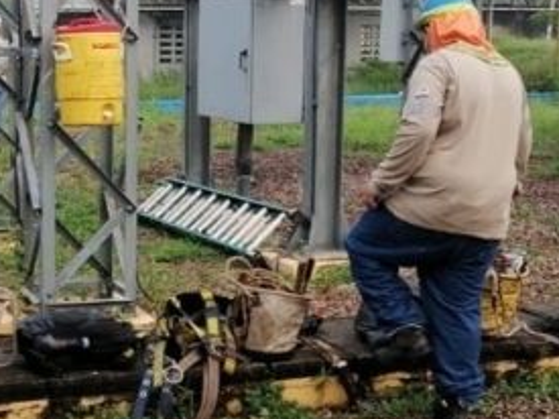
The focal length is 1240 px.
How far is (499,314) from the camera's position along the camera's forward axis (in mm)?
6823

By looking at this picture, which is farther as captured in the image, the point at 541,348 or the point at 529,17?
the point at 529,17

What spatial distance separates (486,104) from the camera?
19.2 feet

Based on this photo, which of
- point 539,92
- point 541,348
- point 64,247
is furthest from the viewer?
point 539,92

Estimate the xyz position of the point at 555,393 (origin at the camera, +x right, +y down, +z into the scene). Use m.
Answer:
(1.46, 0.97, 6.71)

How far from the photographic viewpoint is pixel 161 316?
6.31 meters

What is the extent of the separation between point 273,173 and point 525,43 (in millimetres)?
19665

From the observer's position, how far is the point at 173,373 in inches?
233

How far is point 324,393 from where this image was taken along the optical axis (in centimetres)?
638

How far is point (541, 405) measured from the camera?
21.4ft

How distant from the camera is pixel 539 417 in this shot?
6.34 meters

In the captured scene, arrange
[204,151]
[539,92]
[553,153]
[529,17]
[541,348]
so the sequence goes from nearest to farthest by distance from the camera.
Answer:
[541,348] → [204,151] → [553,153] → [539,92] → [529,17]

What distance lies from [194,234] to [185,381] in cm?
513

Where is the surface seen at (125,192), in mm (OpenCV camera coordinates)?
(-883, -99, 7054)

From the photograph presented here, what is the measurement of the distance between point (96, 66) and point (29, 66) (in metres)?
0.52

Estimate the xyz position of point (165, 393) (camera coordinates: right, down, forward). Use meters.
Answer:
(-0.54, 0.87, 5.89)

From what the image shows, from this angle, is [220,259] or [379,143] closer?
[220,259]

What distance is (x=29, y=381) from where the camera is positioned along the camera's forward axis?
5.80 m

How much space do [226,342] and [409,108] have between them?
1.43 metres

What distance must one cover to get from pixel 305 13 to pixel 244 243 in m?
2.00

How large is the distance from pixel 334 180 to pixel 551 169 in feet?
25.9

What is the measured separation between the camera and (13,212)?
10.1 metres
